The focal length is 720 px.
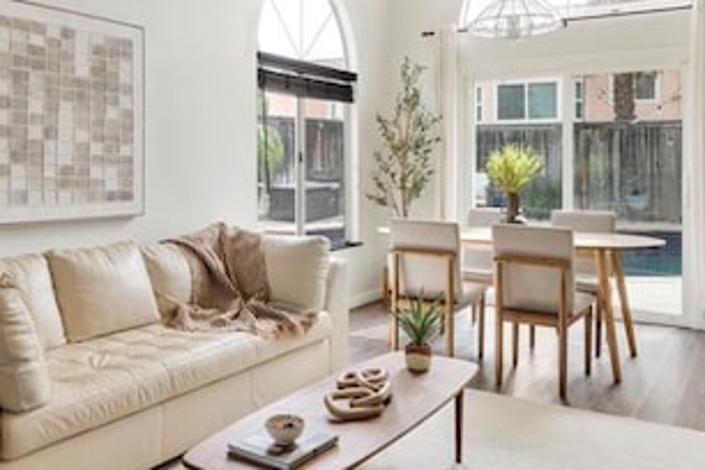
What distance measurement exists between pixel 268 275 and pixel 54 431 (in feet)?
5.94

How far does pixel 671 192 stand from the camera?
570cm

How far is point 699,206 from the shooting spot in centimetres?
539

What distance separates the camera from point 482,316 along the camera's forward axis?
448 cm

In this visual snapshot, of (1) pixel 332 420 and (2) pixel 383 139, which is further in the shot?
(2) pixel 383 139

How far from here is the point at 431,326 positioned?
117 inches

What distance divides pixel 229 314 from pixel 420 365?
1140 mm

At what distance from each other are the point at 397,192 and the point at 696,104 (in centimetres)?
233

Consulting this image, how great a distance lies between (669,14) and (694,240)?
1.67 m

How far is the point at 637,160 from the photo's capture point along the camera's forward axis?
5.79 metres

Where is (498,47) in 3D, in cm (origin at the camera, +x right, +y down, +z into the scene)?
(121, -159, 611)

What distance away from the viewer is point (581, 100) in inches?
233

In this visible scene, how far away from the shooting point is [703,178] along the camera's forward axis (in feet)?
17.5

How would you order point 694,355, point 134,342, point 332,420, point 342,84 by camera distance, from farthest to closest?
1. point 342,84
2. point 694,355
3. point 134,342
4. point 332,420

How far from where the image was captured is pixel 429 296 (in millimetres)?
4404

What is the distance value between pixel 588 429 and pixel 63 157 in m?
2.78

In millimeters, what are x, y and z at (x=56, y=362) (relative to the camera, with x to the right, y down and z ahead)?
(-1161, 496, 2766)

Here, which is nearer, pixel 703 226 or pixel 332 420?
pixel 332 420

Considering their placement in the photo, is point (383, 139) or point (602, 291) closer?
point (602, 291)

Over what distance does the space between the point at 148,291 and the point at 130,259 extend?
182mm

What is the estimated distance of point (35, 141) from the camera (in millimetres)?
3268

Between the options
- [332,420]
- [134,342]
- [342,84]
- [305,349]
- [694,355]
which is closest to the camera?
[332,420]

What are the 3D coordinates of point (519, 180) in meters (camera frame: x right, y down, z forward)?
(1.05, -0.36, 4.78)
